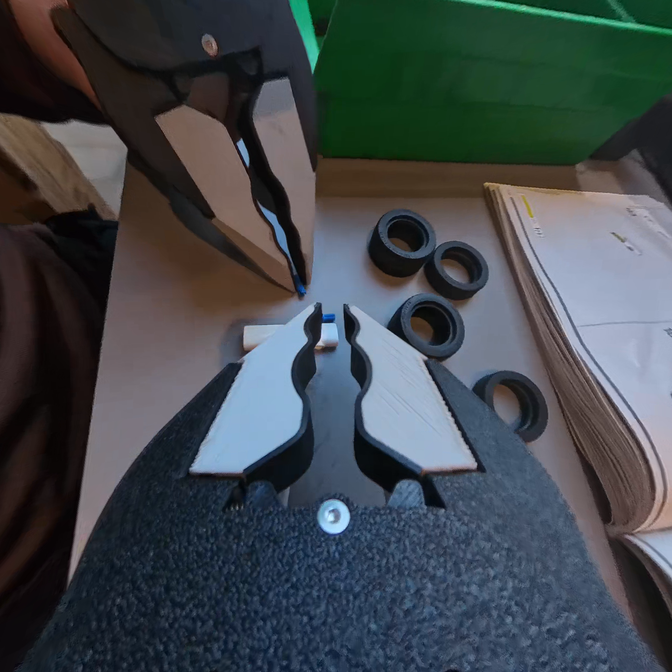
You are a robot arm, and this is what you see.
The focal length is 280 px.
[request] The surface at 546,95 further away than the surface at 86,186?
[reply] no
[request] The green bin near 473,83 further away than the surface at 59,233?
[reply] no
[request] The surface at 502,142 further away than the surface at 297,301?
[reply] yes
[request] The surface at 174,58 further away than the surface at 408,182?
[reply] no
[request] what's the real distance the surface at 86,186 to the surface at 174,58
Use centimeters. Roughly is fine.
[reply] roughly 91 cm
